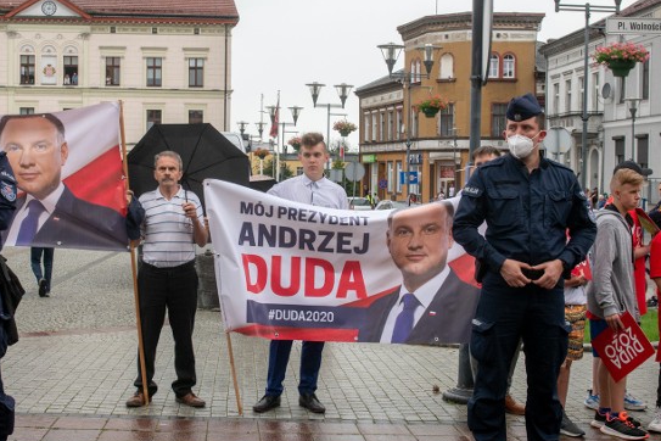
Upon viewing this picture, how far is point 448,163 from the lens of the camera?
259ft

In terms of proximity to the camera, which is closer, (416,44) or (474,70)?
(474,70)

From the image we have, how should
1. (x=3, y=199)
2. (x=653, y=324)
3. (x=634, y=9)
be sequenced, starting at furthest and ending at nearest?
(x=634, y=9) → (x=653, y=324) → (x=3, y=199)

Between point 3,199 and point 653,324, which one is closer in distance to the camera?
point 3,199

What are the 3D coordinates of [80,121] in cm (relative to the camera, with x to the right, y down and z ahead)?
(-189, -75, 756)

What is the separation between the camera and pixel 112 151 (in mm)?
7501

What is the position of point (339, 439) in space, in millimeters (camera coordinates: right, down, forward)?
(56, 1439, 6657)

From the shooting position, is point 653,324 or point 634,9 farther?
point 634,9

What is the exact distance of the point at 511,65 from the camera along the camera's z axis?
3027 inches

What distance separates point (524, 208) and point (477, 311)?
667mm

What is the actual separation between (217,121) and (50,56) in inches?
491

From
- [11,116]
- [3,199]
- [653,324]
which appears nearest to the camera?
[3,199]

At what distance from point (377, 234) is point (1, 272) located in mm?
3067

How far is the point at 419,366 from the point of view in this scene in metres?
9.81

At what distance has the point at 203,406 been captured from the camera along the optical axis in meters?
7.39

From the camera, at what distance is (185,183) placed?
8.48 meters

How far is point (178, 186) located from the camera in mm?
7614

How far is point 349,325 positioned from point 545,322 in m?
1.95

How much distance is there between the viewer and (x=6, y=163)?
5.12m

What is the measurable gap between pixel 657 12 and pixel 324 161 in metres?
44.9

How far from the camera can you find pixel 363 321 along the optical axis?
24.2 ft

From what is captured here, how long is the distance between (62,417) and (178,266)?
1386 millimetres

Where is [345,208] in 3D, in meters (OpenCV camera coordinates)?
(0.11, -0.09, 7.66)
